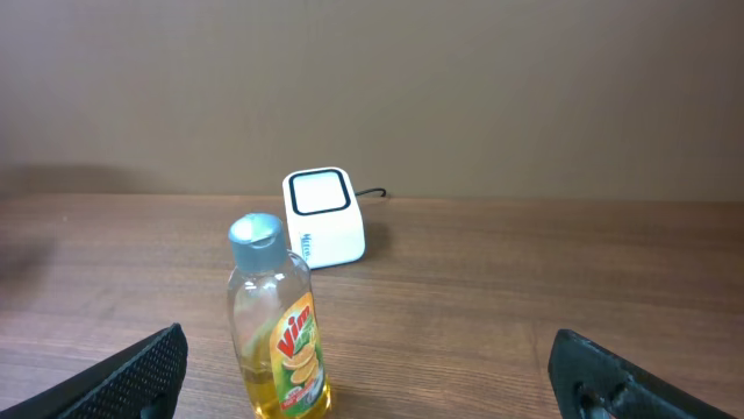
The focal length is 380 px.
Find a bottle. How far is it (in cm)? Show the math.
Position in the image: (270, 291)
Edges: (231, 325), (314, 310)
Apparent size = √((314 - 231)² + (325 - 310)²) = 84 px
Real size ≈ 5.3 cm
Distance = focal length · real size / apparent size = 380 · 5.3 / 84 = 24.0 cm
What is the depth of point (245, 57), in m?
0.587
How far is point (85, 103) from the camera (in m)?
0.681
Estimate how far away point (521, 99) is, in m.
0.536
